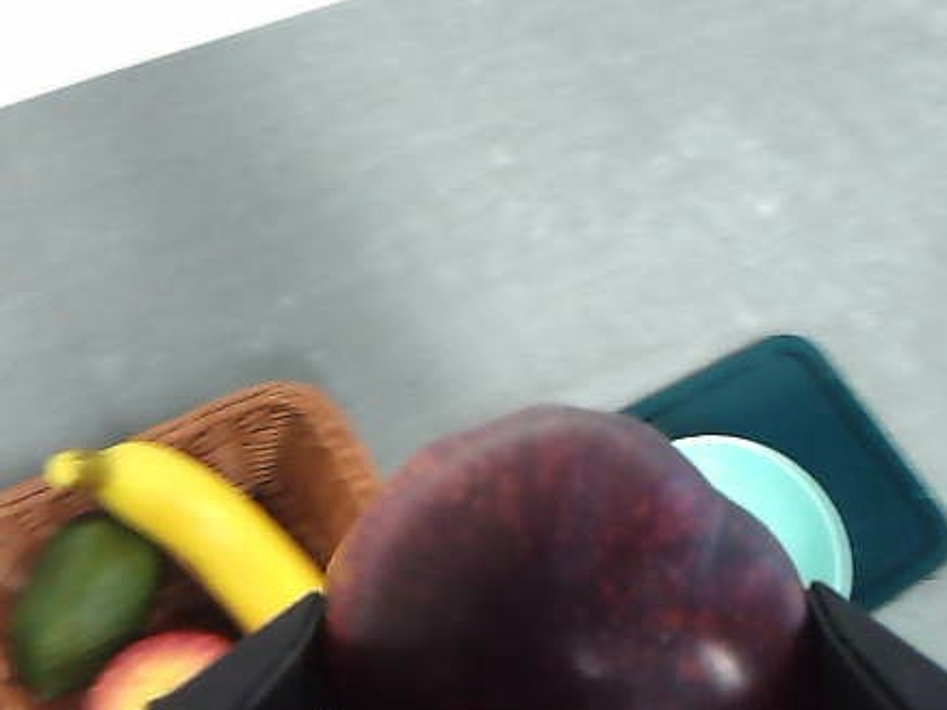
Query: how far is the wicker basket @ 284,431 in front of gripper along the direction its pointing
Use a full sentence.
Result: Projected onto the approach axis, the distance from the fingertips to the wicker basket @ 284,431 comes to 34.4 centimetres.
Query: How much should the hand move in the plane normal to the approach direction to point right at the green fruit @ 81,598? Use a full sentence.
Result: In gripper coordinates, pointing the fingers straight at the green fruit @ 81,598 calls for a shift of 21.3 centimetres left and 16.7 centimetres down.
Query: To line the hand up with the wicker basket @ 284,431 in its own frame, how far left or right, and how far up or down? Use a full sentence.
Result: To center the wicker basket @ 284,431 on the tool axis, the gripper moves 14.3 centimetres left and 12.4 centimetres down.
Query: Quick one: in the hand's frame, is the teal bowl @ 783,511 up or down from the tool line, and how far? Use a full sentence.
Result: In the gripper frame, the vertical correction needed to align with the teal bowl @ 783,511 is 17.3 centimetres down.
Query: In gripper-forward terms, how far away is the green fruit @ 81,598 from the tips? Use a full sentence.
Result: The along-axis distance from the fingertips to the green fruit @ 81,598 works out to 26.2 centimetres.
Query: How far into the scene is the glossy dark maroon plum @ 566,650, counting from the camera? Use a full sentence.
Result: The depth of the glossy dark maroon plum @ 566,650 is 9.8 centimetres.
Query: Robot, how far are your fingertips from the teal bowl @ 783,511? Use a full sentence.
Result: Measured at the fingertips, my distance to the teal bowl @ 783,511 is 40.6 centimetres.
